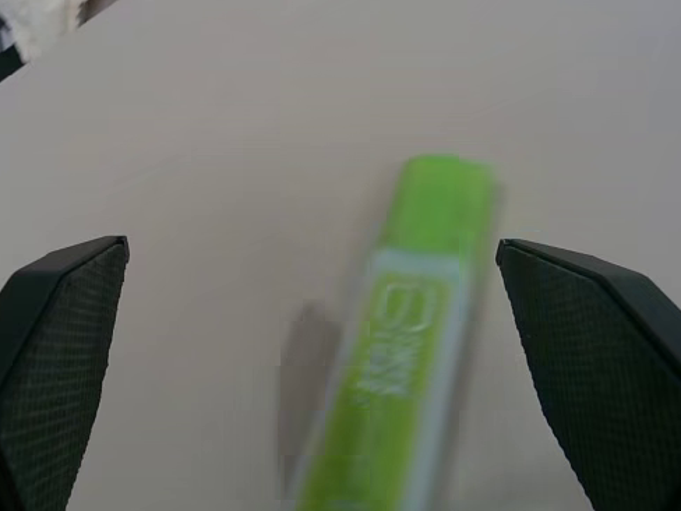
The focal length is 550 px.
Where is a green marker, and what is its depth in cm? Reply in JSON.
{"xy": [399, 358], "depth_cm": 12.7}
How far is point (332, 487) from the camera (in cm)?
11.3
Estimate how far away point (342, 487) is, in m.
0.112
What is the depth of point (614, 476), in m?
0.069
